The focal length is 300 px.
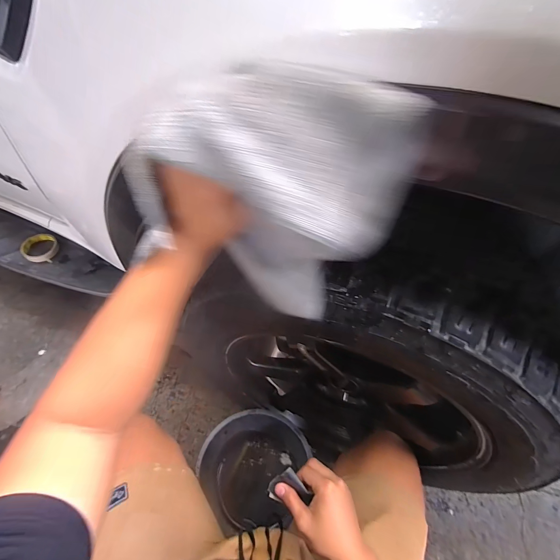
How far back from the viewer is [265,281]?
36.6 cm

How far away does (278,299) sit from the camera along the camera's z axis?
1.224ft

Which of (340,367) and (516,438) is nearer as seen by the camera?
(516,438)

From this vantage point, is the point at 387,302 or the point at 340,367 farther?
the point at 340,367

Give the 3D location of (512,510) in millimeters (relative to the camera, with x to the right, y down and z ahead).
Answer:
(641, 634, 837)

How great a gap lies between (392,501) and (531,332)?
39.6cm

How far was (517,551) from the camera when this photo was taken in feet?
2.538

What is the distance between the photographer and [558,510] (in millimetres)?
841

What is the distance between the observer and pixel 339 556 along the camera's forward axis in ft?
1.326

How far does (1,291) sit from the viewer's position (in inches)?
46.38

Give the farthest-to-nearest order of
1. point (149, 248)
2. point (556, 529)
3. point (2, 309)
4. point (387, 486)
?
point (2, 309) > point (556, 529) > point (387, 486) > point (149, 248)

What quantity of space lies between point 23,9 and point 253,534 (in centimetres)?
77.1

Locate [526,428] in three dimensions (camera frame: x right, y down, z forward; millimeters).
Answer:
(320, 193, 395)

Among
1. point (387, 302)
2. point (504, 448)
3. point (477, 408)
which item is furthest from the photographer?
point (504, 448)

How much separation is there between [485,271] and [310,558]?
517 mm

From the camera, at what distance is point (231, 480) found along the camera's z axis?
83.1 cm

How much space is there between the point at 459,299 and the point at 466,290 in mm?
18

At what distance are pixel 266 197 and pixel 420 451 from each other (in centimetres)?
69.1

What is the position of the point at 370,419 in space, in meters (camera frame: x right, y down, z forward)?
(0.223, 0.340, 0.744)

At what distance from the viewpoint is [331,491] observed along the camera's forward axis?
1.445 feet

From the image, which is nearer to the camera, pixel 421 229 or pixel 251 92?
pixel 251 92

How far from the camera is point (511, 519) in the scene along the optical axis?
0.820 metres

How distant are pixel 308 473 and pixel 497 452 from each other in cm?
30.9
